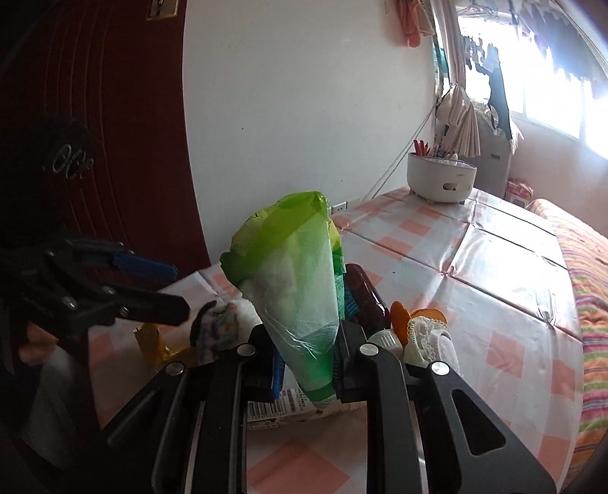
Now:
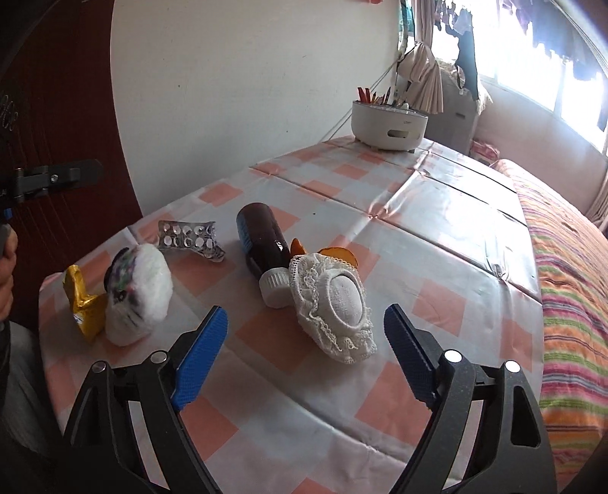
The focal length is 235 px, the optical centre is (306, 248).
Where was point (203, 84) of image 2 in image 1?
[265, 129]
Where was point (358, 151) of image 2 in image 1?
[416, 205]
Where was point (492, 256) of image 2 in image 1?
[542, 304]
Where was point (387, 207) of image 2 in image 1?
[454, 264]
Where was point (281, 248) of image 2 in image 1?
[383, 310]
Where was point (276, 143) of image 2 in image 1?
[332, 192]
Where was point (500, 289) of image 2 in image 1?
[550, 334]
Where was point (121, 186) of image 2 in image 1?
[190, 227]
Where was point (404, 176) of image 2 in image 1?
[462, 231]
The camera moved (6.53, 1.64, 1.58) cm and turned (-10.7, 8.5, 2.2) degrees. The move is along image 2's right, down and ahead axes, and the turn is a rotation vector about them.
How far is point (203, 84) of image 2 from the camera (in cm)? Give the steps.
In image 1: (265, 129)
Lens distortion: too large to triangulate
Depth: about 42.6 cm
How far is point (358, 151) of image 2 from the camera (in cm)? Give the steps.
In image 1: (416, 205)
Lens distortion: too large to triangulate
Depth: about 52.9 cm
